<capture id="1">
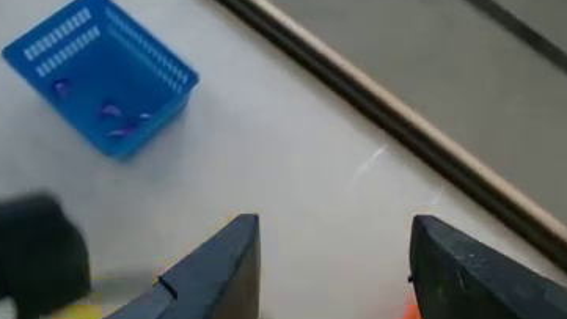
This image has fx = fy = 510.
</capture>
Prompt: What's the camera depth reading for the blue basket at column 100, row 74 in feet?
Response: around 2 feet

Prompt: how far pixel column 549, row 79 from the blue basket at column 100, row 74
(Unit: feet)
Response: around 5 feet

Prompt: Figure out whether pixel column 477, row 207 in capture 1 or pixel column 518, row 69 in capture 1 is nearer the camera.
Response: pixel column 477, row 207 in capture 1

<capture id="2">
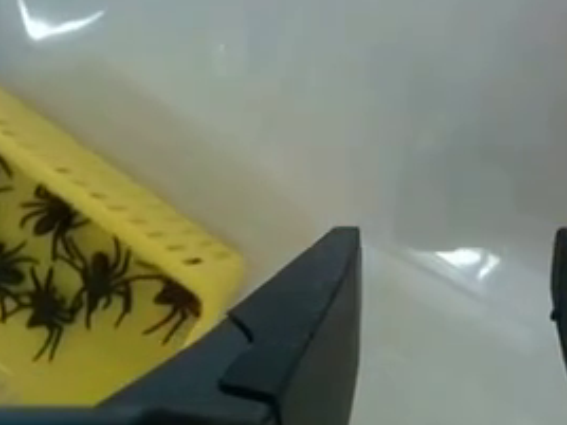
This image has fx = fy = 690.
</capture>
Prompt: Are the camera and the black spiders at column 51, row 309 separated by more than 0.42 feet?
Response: yes

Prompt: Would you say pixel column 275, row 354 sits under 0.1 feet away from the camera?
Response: no

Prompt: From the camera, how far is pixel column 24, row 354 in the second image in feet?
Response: around 1 foot

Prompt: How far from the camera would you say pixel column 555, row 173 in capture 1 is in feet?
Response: around 5 feet

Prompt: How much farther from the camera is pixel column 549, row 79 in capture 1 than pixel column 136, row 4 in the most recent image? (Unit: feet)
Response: 5 feet

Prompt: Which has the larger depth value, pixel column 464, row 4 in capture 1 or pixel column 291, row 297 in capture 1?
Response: pixel column 464, row 4 in capture 1

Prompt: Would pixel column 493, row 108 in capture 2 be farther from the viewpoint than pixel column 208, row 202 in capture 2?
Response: no

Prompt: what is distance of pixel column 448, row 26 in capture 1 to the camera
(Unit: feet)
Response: around 5 feet

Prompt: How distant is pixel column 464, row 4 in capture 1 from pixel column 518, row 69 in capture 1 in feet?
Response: around 1 foot

